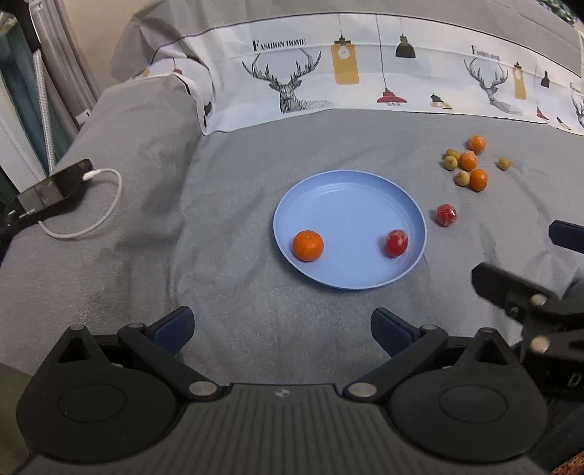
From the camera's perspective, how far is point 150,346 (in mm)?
78

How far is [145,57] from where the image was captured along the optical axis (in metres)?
0.538

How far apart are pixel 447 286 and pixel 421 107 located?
0.489 meters

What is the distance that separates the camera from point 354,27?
0.497 m

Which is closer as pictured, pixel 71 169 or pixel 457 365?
pixel 457 365

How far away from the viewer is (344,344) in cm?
27.4

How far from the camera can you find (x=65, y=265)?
187 millimetres

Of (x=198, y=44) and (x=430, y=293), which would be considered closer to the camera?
(x=430, y=293)

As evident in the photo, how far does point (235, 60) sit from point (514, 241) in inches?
27.18

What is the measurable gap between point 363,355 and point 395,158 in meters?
0.349

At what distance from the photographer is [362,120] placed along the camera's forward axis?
52.8cm

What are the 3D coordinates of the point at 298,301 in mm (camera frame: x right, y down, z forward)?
(16, 66, 307)

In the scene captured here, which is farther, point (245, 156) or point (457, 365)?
point (245, 156)

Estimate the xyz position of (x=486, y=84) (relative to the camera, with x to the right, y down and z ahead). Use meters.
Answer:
(0.612, -0.483, 0.539)

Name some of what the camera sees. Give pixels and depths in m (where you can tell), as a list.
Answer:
- dark phone (55, 186): 0.222 m
- red fruit (397, 242): 0.313 m
- printed deer-pattern cloth (365, 84): 0.583 m
- white cable (119, 189)
- blue plate (350, 205): 0.381 m

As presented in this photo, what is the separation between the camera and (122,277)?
0.231 m

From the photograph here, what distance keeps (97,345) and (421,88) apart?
0.796 meters

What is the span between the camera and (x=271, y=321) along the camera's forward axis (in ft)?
0.977
